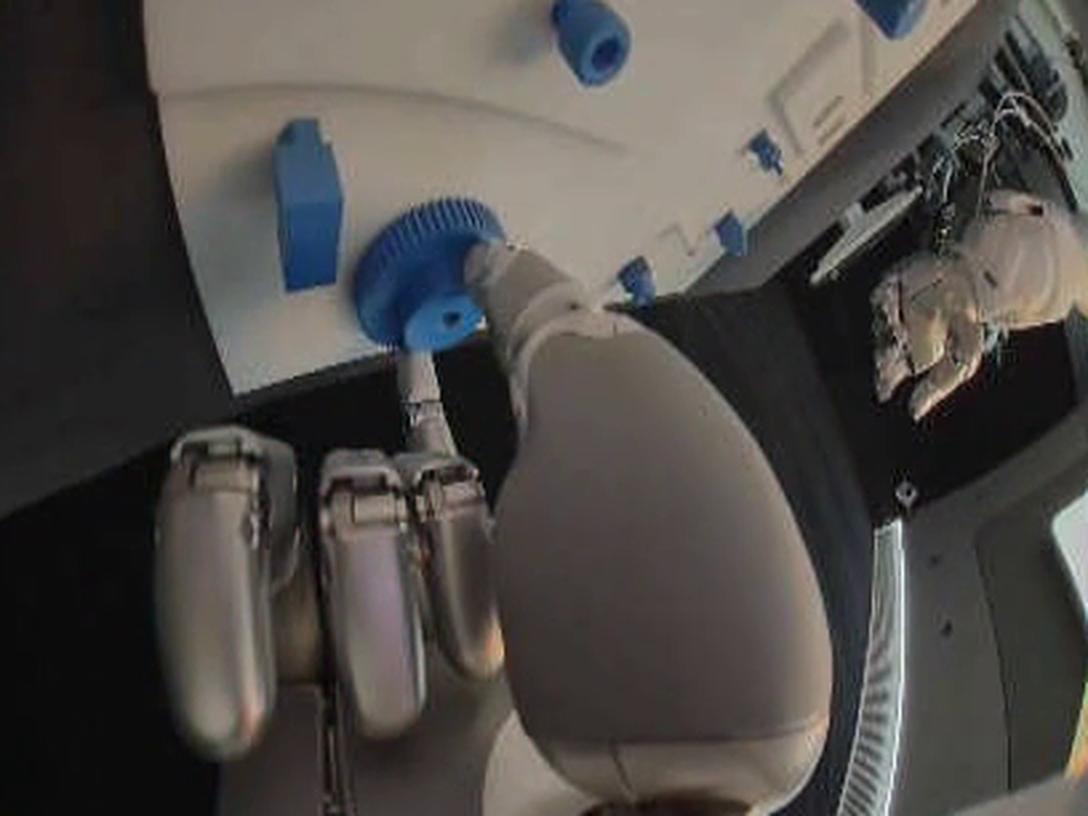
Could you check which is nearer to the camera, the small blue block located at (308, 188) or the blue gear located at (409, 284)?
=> small blue block
